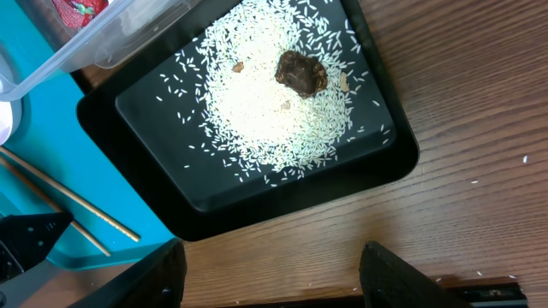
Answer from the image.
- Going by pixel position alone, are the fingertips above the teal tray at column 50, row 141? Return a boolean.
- False
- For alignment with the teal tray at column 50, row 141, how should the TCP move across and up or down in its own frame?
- Left 28.4cm; down 6.1cm
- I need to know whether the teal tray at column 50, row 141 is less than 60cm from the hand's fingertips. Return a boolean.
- True
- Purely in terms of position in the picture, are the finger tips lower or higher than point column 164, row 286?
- Higher
